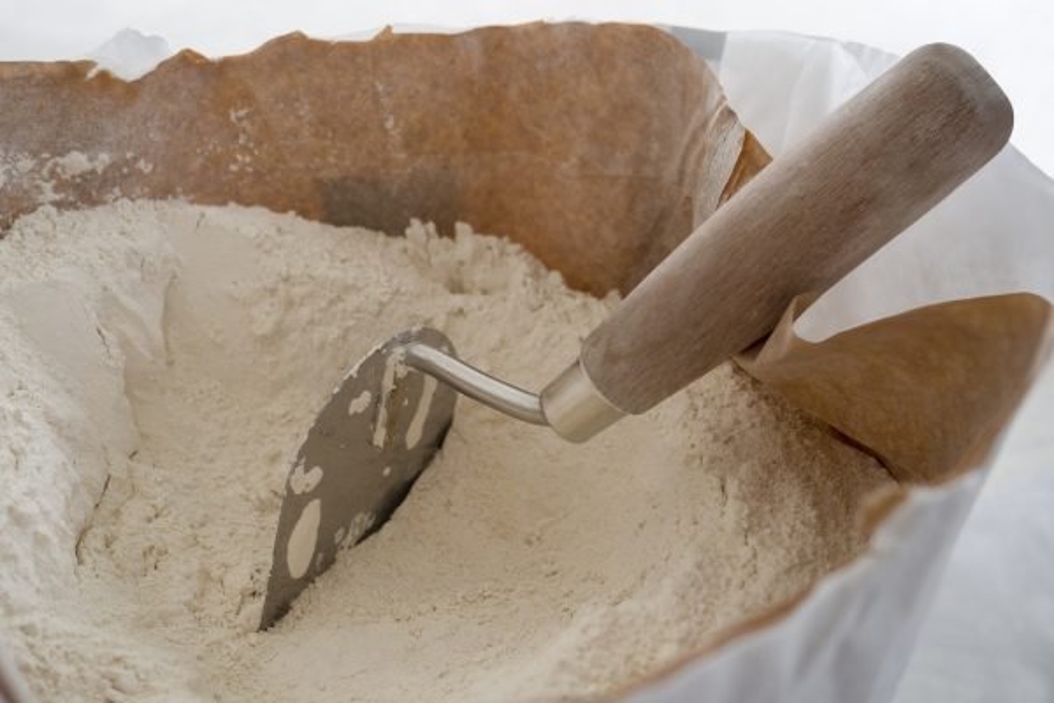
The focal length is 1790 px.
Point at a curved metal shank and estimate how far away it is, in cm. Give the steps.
Position in the image: (475, 382)
Endpoints: (403, 347), (547, 422)
Apparent size = √((547 − 403)² + (422 − 347)²) = 162 px
Actual size ≈ 4.2 cm
Depth = focal length × actual size ÷ apparent size = 1790 × 4.2 ÷ 162 = 46.4 cm
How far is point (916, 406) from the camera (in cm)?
45.3
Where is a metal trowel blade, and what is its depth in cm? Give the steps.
Position in the image: (355, 466)
Endpoints: (260, 628), (440, 333)
Apparent size = √((440 − 260)² + (628 − 333)²) = 346 px
Actual size ≈ 8.9 cm
Depth = focal length × actual size ÷ apparent size = 1790 × 8.9 ÷ 346 = 46.0 cm
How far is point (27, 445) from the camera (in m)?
0.44
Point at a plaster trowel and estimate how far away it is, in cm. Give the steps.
Position in the image: (661, 313)
Endpoints: (276, 540), (1003, 97)
Apparent size = √((1003 − 276)² + (540 − 97)²) = 851 px
Actual size ≈ 20.0 cm
Depth = focal length × actual size ÷ apparent size = 1790 × 20.0 ÷ 851 = 42.1 cm
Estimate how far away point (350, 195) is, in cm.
52.7
